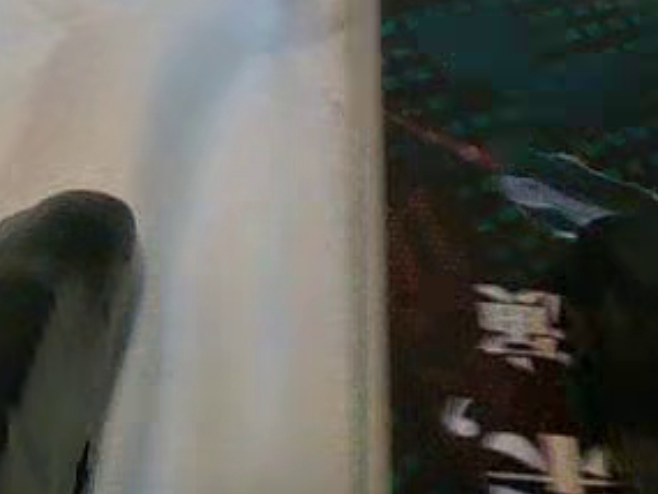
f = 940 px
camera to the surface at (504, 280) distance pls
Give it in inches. ~4.0 inches
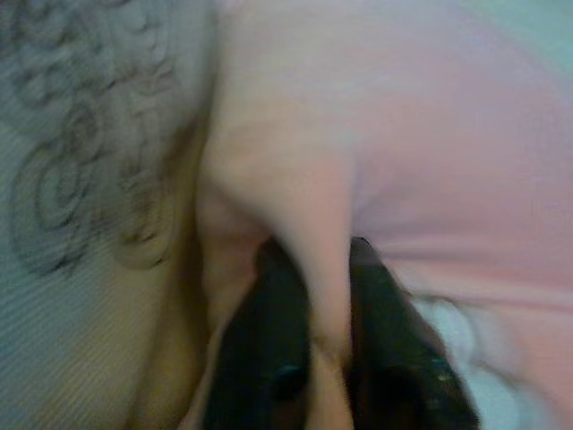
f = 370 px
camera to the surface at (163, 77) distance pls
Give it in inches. ~5.2 inches
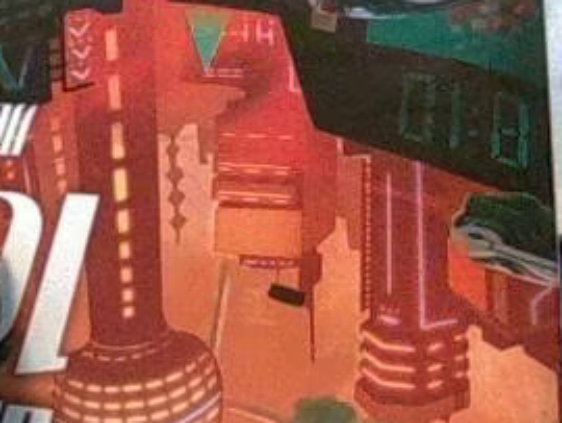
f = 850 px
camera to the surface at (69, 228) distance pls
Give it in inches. ~4.1 inches
